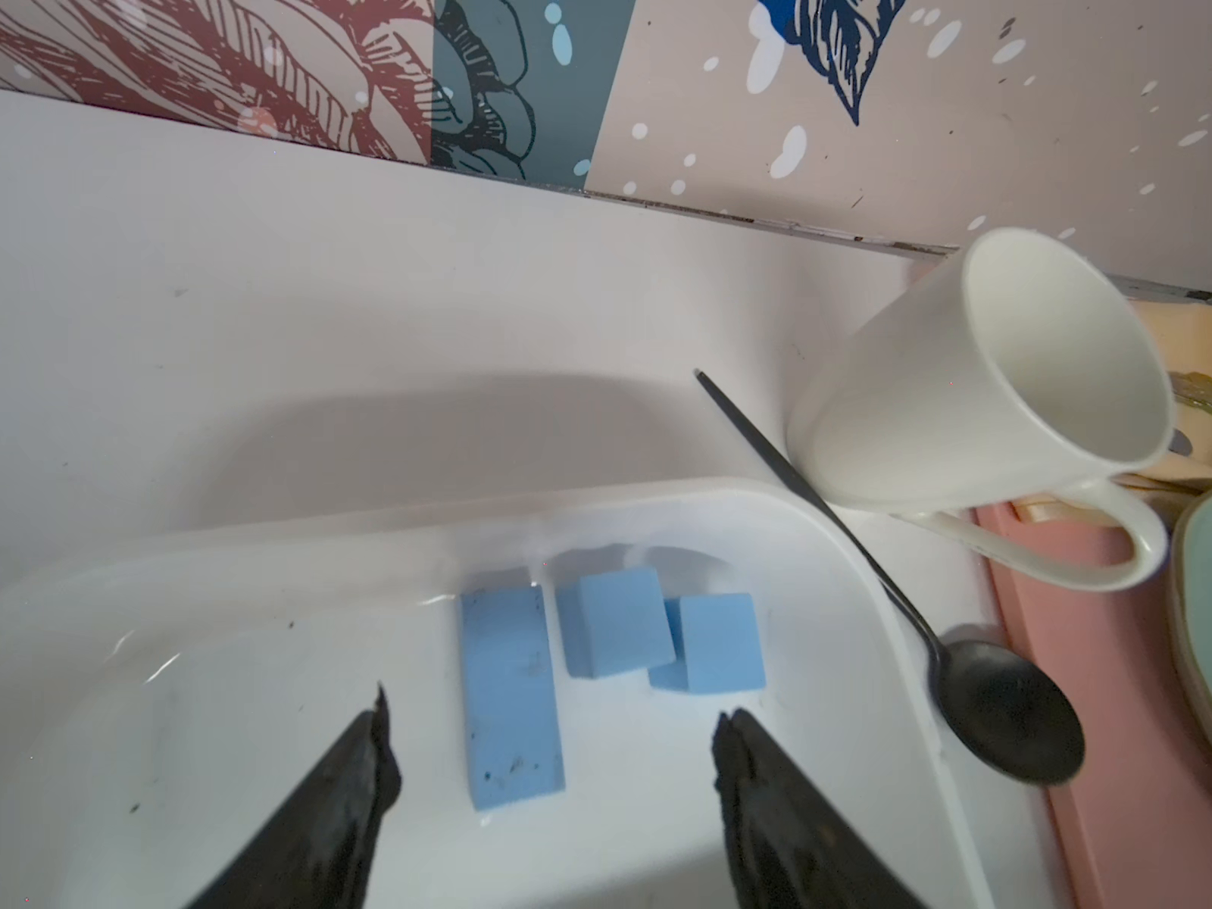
1. For my lab report, what is the width of the blue bar at 510,701 in cm?
3 centimetres.
2. I want to know how far the blue bar at 510,701 is from the camera. Measure in cm.
16 centimetres.
3. Can you estimate how far the blue bar at 510,701 is from the black spoon at 1013,716 in cm?
21 centimetres.
